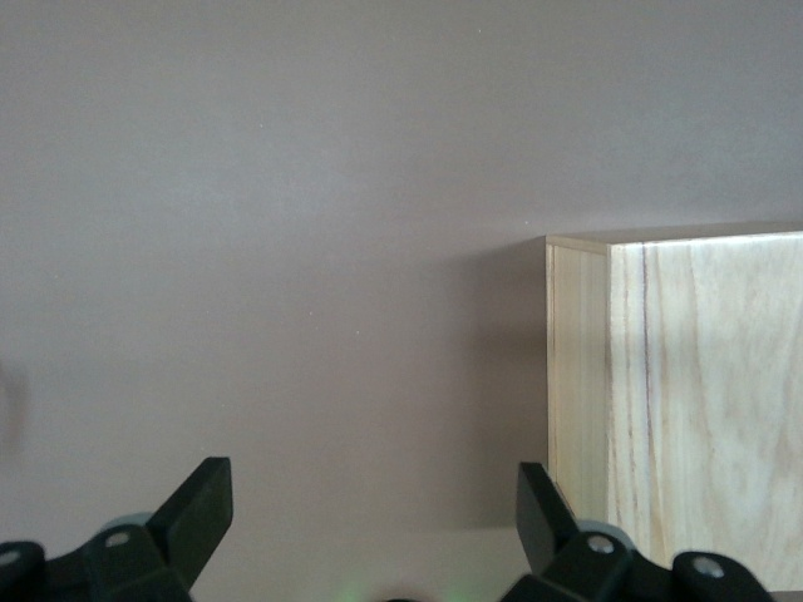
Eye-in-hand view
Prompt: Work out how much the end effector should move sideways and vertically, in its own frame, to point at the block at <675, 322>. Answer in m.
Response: You'd move 0.242 m to the right and 0.026 m up.

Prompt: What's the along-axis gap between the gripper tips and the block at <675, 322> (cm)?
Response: That'd be 25.5 cm.

